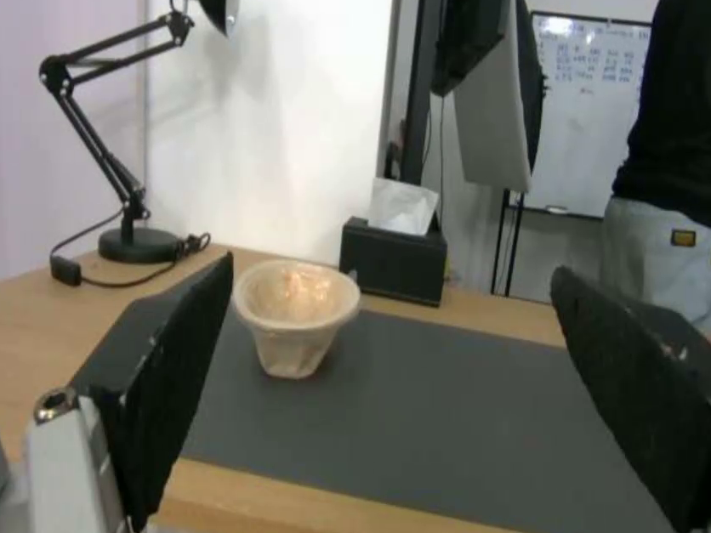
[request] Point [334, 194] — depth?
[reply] 0.923 meters
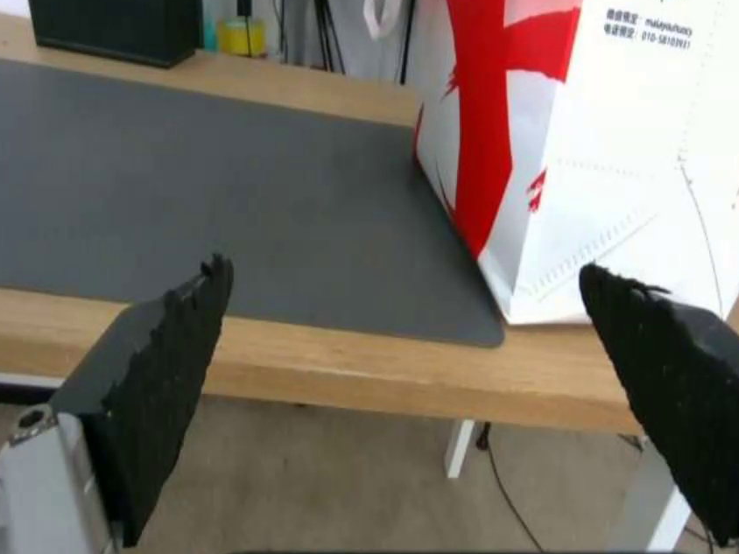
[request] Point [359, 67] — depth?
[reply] 2.812 meters
